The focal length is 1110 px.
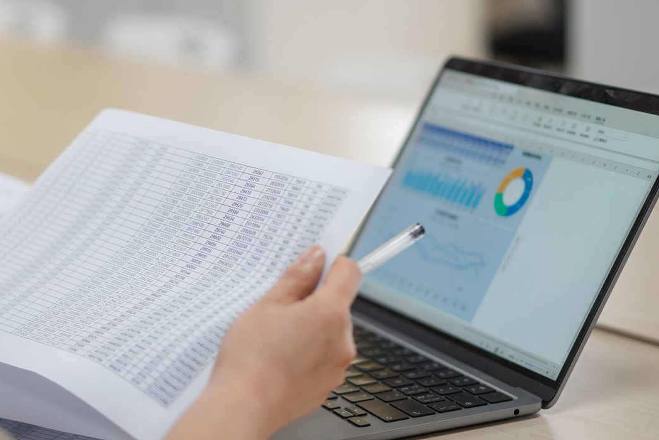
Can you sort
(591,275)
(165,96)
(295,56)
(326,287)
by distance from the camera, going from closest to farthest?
1. (326,287)
2. (591,275)
3. (165,96)
4. (295,56)

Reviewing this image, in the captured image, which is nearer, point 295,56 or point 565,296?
point 565,296

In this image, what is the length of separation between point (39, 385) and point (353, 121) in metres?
1.01

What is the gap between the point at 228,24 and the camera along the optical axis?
3.82 meters

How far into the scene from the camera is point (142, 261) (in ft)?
2.43

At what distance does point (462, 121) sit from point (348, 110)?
2.62ft

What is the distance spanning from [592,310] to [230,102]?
1.11m

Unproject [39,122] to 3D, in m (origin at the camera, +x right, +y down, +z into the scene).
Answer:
(-0.46, -0.15, 1.72)

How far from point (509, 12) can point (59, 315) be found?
182 inches

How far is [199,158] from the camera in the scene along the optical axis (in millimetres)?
780

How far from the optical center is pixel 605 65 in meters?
2.64

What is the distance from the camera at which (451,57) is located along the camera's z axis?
0.98 meters

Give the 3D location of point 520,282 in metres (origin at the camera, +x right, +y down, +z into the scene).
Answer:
(0.14, 0.04, 0.82)

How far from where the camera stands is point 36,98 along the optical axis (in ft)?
6.20

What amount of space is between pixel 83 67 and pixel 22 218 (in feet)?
4.44

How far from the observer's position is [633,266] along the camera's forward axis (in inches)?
43.4

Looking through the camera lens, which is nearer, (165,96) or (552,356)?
(552,356)

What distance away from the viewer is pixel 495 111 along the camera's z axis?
0.90 meters

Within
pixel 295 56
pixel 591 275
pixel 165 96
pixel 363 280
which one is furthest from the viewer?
pixel 295 56

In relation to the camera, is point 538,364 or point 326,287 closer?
point 326,287

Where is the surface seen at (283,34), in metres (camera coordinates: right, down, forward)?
(-0.16, -0.64, 3.82)

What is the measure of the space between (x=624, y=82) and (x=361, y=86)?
2.64ft

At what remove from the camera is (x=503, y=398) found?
781 mm
